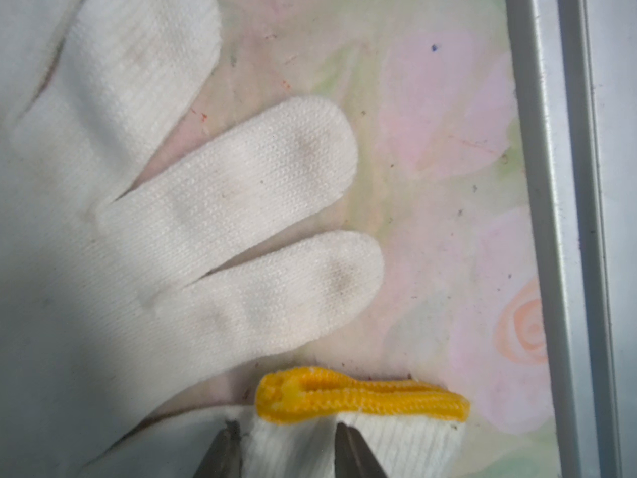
Do we move right or left to line up with the stained cream glove located at <20, 302>? left
Report the distance the stained cream glove located at <20, 302> lies ahead of the fingertips along the gripper's heading. I need it in m. about 0.01 m
